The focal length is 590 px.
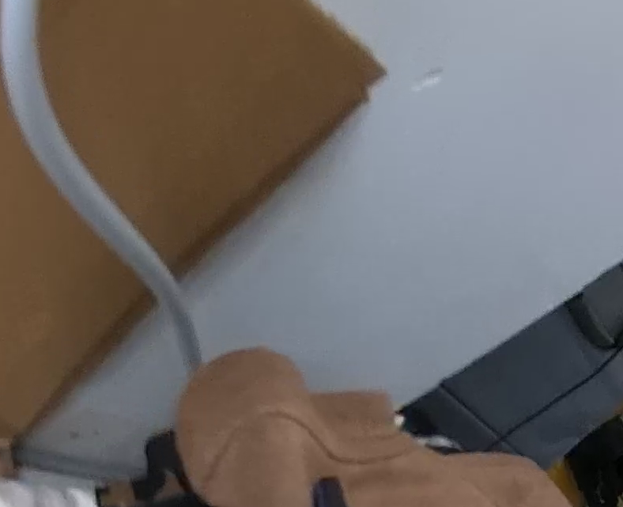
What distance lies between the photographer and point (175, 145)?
0.507ft

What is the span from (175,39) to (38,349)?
0.384 ft

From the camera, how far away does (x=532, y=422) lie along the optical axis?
58.5cm

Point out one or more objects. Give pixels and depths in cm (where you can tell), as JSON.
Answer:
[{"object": "brown garment", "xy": [360, 454], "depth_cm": 16.1}, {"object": "white pillar", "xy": [534, 74], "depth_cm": 19.2}, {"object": "white cable", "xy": [36, 74]}]

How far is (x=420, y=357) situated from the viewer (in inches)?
11.88

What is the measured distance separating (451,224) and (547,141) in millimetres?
53

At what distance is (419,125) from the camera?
194mm

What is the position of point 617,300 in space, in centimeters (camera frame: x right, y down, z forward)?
(32.6, 3.9, 55.9)

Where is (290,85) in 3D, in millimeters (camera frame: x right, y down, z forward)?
(-5, -46, 156)

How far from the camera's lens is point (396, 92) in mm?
182

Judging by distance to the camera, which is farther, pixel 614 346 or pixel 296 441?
pixel 614 346

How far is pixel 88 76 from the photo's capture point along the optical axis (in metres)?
0.130

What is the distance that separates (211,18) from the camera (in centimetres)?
13.3

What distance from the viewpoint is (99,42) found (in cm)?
12.6

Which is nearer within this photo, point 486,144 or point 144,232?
point 144,232

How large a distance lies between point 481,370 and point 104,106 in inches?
20.16

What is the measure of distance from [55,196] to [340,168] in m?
0.093
